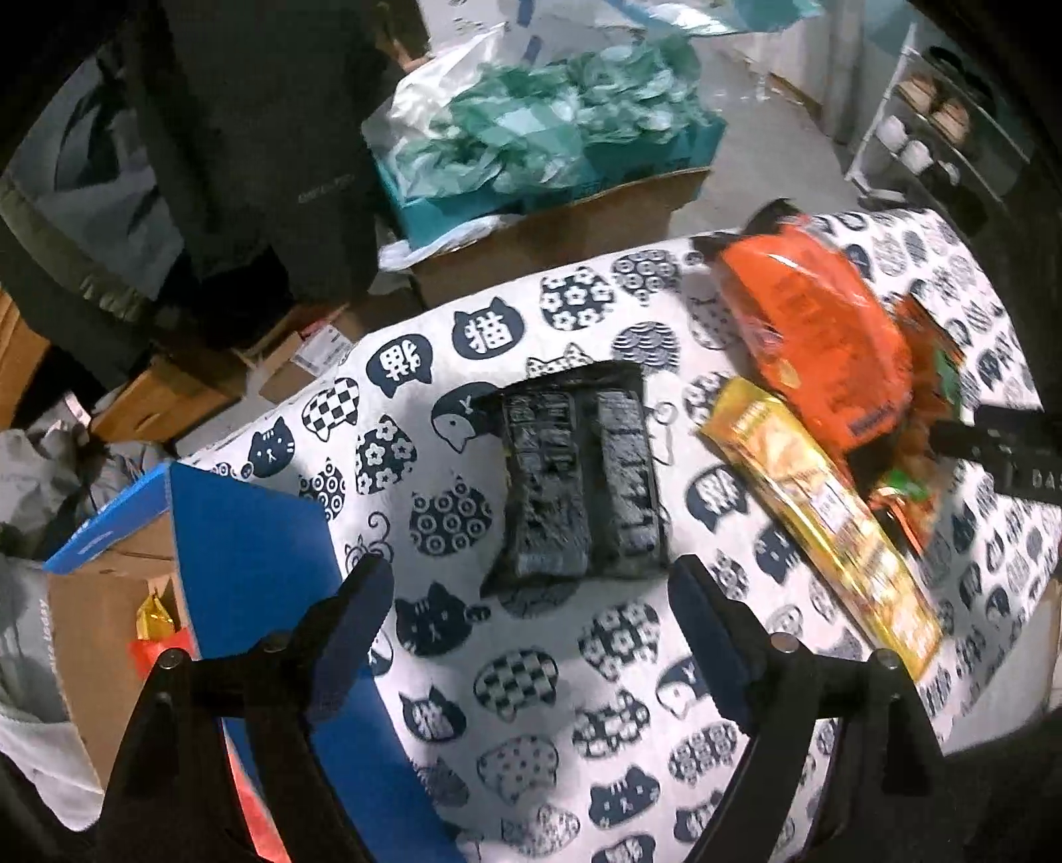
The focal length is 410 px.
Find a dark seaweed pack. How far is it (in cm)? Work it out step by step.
Pixel: (575, 475)
Edges: (556, 372), (575, 580)
Span in the image = √((575 − 556)² + (580 − 372)²) = 209 px
True span ≈ 9.2 cm
Distance from the camera = focal length × true span ÷ span in the image = 410 × 9.2 ÷ 209 = 18.0 cm
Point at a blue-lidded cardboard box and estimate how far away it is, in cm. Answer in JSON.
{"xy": [220, 551], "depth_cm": 11.4}
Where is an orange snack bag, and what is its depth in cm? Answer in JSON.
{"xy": [816, 338], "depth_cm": 15.6}
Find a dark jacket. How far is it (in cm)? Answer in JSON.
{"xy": [265, 153], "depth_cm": 17.6}
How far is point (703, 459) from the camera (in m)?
0.202
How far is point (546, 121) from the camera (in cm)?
21.6
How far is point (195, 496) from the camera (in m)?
0.111
